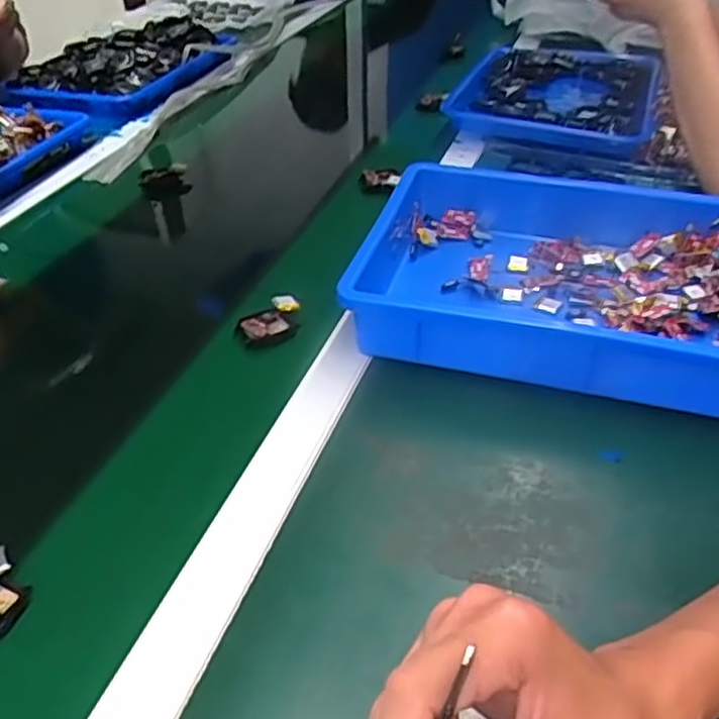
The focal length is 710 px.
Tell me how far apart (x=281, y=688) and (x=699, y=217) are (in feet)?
1.74

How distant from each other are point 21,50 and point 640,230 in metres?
1.02

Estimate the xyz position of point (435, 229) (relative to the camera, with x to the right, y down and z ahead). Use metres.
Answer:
(0.074, -0.126, 0.694)

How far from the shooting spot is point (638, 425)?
50.1 centimetres

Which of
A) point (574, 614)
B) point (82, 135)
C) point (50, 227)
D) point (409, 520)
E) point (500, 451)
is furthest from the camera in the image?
point (82, 135)

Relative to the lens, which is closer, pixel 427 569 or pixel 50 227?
pixel 427 569

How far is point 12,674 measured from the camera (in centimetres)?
36.9

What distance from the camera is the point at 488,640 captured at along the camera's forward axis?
246 mm

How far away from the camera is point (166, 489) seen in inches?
18.77

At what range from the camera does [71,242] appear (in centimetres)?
84.1

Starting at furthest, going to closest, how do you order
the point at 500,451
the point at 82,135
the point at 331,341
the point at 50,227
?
1. the point at 82,135
2. the point at 50,227
3. the point at 331,341
4. the point at 500,451

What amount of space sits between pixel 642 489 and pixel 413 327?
0.19 m

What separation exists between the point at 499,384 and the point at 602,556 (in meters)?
0.16

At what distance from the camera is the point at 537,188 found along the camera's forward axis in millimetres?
675

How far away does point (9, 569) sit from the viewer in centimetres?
40.3

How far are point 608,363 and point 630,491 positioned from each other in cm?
9.0

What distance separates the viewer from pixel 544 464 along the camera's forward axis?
1.548 feet

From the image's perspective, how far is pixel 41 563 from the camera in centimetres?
41.6

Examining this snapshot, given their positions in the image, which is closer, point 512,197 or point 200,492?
point 200,492

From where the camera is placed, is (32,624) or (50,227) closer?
(32,624)

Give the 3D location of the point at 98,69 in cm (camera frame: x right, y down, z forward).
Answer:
(-38.0, -42.3, 103.8)

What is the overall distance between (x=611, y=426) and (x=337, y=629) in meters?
0.24

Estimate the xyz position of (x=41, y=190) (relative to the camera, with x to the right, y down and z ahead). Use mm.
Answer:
(-359, -191, 806)
